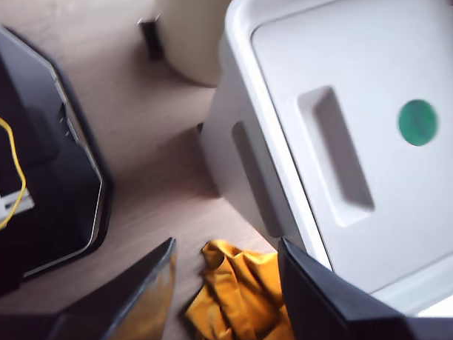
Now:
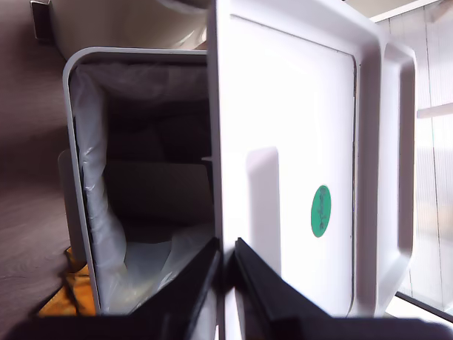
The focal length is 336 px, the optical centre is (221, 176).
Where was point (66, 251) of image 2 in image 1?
[202, 250]
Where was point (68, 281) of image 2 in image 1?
[208, 280]
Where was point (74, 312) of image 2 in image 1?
[217, 310]
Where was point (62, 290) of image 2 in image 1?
[204, 288]
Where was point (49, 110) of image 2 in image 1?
[167, 118]
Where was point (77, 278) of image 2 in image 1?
[216, 276]
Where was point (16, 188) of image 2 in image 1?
[151, 195]
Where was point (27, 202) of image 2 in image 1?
[162, 207]
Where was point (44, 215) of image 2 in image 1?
[178, 217]
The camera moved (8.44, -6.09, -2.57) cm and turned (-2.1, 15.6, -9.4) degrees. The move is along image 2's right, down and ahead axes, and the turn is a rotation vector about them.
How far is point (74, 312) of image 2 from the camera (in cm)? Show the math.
Same point in image 1: (217, 310)
Lens distortion: small
With the camera's turn undone = (217, 310) rotated by (2.1, -15.6, 9.4) degrees = (102, 292)
Disparity in x = 102 - 74 = 28 px
Pixels from centre = 102 - 221 = -119 px
Depth = (focal length × move right - pixels from centre × move ahead) / disparity = (336 × 8.44 - (-119) × (-2.57)) / 28 = (2835.84 - 305.83) / 28 = 2530.01 / 28 = 90.4 cm
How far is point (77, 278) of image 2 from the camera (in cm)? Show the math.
Same point in image 1: (216, 276)
Lens distortion: small
With the camera's turn undone = (216, 276) rotated by (2.1, -15.6, 9.4) degrees = (106, 257)
Disparity in x = 106 - 77 = 29 px
Pixels from centre = 106 - 221 = -115 px
Depth = (focal length × move right - pixels from centre × move ahead) / disparity = (336 × 8.44 - (-115) × (-2.57)) / 29 = (2835.84 - 295.55) / 29 = 2540.29 / 29 = 87.6 cm
